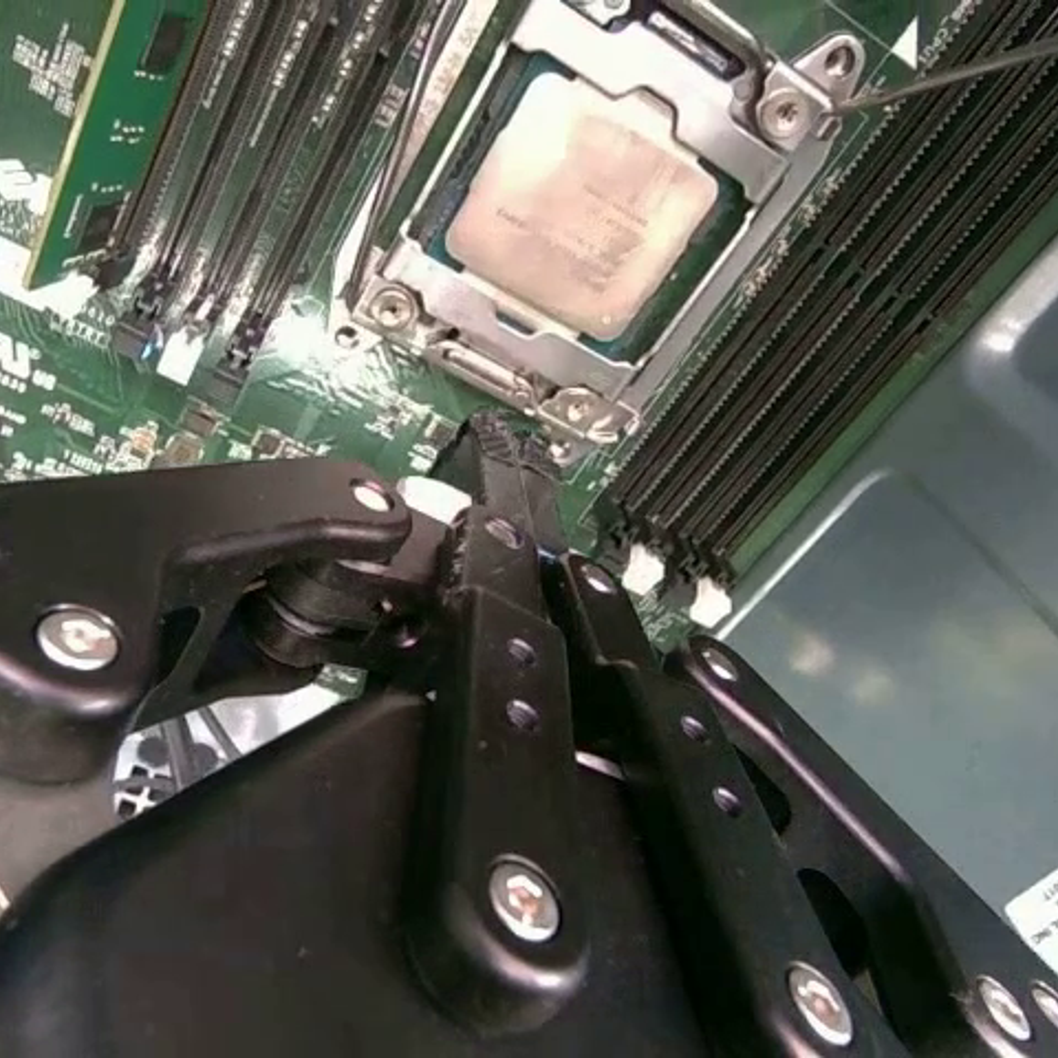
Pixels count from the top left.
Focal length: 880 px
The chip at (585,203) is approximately 4.3 cm in width.
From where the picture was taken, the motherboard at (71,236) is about 15.4 cm away.
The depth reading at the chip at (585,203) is 16.9 cm.
